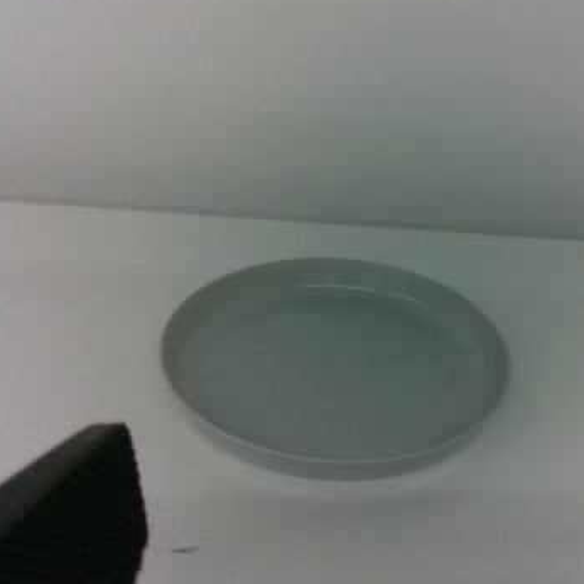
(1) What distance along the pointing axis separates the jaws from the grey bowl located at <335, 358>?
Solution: About 29.1cm along the axis.
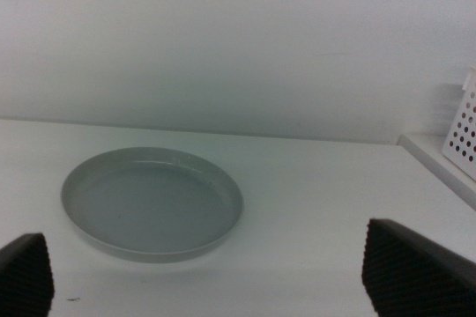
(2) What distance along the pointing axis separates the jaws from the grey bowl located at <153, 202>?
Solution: About 28.9cm along the axis.
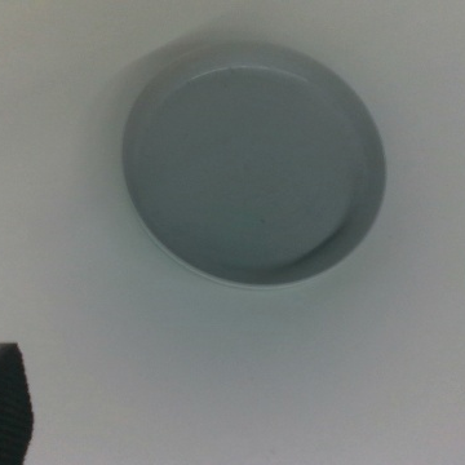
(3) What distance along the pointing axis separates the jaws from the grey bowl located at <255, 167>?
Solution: About 31.0cm along the axis.
